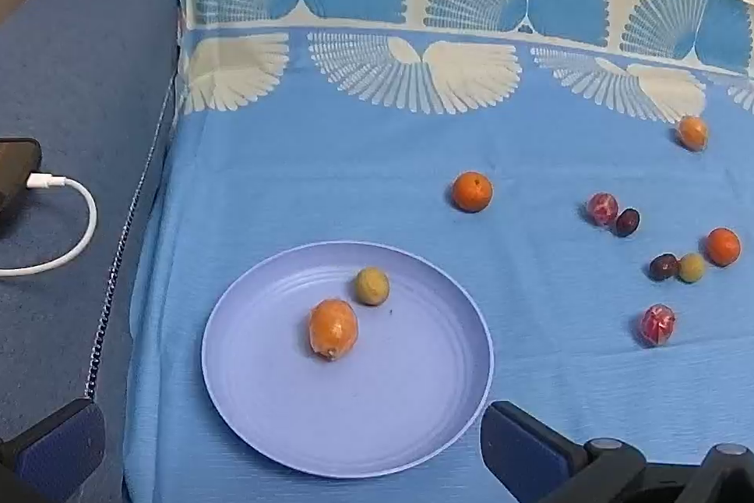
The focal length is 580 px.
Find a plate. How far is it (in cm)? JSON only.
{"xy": [414, 414], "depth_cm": 38.4}
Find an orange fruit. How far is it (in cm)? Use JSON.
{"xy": [332, 330], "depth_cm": 40.3}
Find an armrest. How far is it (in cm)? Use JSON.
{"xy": [1, 290], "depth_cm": 29.1}
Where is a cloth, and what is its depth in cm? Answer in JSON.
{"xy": [586, 383], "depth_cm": 39.5}
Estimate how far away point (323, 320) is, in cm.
40.7
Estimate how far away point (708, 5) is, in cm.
66.3
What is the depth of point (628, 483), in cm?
7.8
